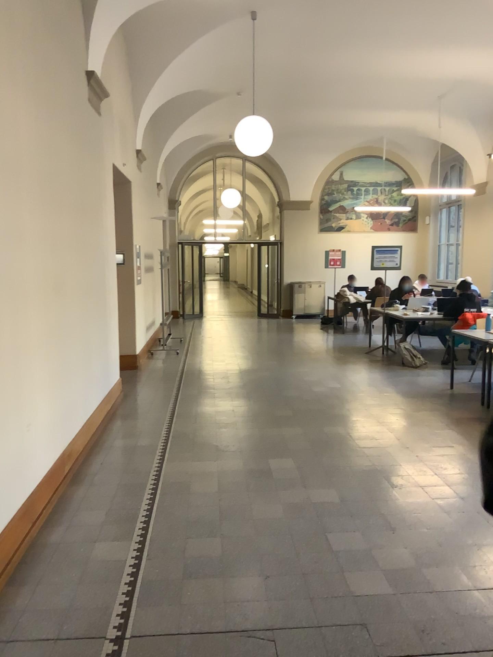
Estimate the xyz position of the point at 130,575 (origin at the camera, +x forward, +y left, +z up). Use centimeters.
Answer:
(269, 57, -125)

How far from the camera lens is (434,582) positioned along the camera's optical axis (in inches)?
104

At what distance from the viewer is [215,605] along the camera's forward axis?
246cm

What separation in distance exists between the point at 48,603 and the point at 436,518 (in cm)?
220

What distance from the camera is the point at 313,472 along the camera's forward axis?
4.00 meters

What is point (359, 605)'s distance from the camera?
2457mm

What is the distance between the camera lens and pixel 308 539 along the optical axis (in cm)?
304

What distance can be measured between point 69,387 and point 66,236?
111cm

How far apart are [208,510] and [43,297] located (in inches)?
65.7

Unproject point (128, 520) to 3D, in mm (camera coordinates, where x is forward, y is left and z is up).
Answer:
(3258, 699, -1194)

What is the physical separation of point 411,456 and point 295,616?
216cm

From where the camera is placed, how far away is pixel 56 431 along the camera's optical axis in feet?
11.9

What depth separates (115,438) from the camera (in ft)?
15.5

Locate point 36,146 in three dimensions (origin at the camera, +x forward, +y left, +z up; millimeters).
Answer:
(3264, 1254, 1048)

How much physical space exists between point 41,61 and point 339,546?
3407 millimetres

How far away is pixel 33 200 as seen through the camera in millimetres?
3195

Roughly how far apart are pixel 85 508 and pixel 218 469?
3.39ft

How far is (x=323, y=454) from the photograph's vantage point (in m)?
4.36
